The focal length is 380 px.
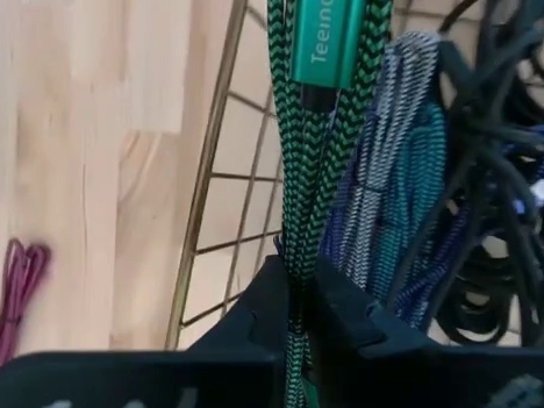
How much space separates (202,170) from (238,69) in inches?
2.87

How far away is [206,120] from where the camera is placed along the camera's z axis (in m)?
0.26

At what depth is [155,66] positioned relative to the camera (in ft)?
0.87

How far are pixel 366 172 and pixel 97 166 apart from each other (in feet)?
0.67

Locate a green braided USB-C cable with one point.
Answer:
(301,169)

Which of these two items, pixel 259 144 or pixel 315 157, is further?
pixel 259 144

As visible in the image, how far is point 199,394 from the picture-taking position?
1.40 inches

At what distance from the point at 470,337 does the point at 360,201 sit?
0.427 ft

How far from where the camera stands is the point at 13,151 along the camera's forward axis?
291mm

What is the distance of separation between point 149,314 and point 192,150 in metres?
0.13

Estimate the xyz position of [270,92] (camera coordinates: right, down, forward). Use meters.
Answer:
(-0.001, -0.074, 0.251)

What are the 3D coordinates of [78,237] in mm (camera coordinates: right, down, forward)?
(-151, 26, 288)

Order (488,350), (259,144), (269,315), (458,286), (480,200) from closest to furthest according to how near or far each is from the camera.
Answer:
(488,350)
(269,315)
(480,200)
(458,286)
(259,144)

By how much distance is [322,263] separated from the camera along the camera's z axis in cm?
9.8

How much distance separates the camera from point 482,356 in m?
0.04

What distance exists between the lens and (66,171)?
0.933 feet

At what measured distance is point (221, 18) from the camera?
25.3 centimetres

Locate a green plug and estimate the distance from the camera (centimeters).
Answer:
(328, 42), 7.3 centimeters

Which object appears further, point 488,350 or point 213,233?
point 213,233
